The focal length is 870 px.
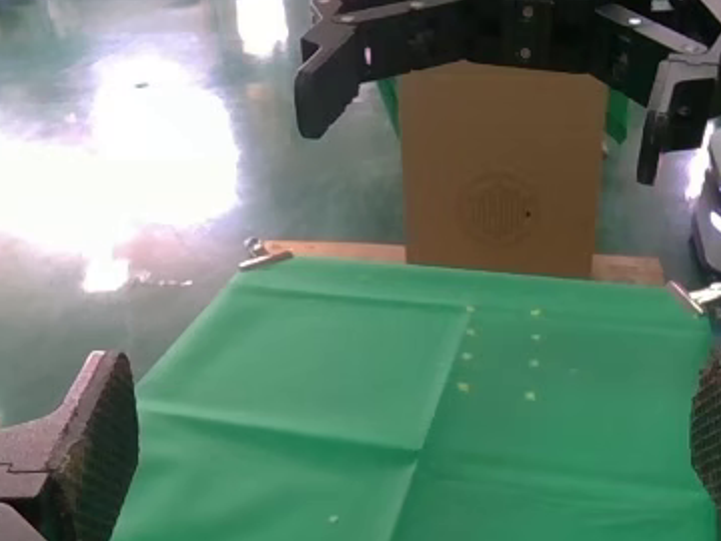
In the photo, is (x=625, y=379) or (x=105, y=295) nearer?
(x=625, y=379)

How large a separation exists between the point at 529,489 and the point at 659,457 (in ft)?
0.437

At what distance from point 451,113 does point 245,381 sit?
877 mm

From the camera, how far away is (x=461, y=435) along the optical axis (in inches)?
32.94

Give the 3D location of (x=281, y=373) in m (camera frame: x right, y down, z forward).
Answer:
(-0.085, 0.111, 0.929)

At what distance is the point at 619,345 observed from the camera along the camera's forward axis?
3.175 feet

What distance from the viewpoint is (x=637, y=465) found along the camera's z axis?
79.5cm

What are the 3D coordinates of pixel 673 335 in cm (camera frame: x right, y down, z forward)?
(35.3, 7.4, 98.0)

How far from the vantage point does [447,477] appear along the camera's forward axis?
0.788m

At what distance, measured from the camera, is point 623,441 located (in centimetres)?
82.5

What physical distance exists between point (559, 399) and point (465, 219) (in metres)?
0.894

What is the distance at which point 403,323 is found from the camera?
3.321ft

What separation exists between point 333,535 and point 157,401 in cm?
26.2

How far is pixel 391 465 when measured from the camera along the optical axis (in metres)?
0.803

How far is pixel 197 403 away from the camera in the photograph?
0.883m

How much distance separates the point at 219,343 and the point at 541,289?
39.9 centimetres

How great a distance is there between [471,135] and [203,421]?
96.1 centimetres

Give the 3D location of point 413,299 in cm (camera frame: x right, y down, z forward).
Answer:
(6.3, 3.6, 105.7)

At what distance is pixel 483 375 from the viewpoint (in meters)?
0.923

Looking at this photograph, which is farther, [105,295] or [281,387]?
[105,295]

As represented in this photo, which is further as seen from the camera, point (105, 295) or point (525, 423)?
point (105, 295)
